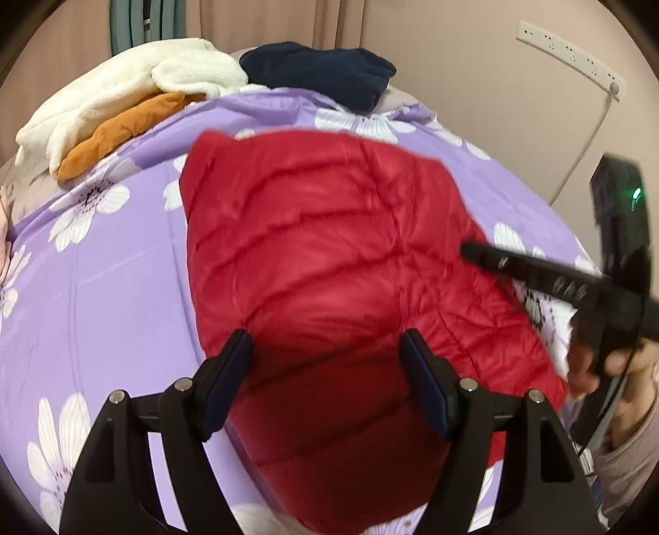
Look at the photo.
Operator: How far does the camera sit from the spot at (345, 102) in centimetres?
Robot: 43.8 cm
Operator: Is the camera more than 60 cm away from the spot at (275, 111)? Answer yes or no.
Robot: No
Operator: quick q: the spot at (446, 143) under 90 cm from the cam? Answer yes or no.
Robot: Yes
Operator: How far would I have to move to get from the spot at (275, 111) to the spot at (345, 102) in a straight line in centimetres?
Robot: 14.5 cm
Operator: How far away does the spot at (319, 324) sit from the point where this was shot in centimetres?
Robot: 11.1 cm
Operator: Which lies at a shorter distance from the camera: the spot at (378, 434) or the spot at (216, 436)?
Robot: The spot at (378, 434)
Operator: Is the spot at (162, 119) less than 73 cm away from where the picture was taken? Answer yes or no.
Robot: Yes
